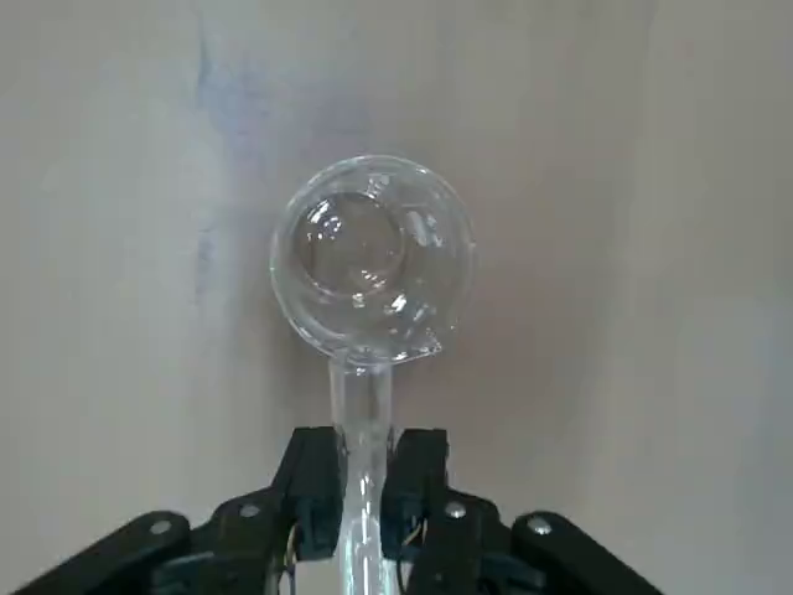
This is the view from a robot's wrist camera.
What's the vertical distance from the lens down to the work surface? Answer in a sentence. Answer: It's 27.0 cm up.
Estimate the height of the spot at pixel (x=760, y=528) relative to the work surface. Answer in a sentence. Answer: It's 0.0 cm up.
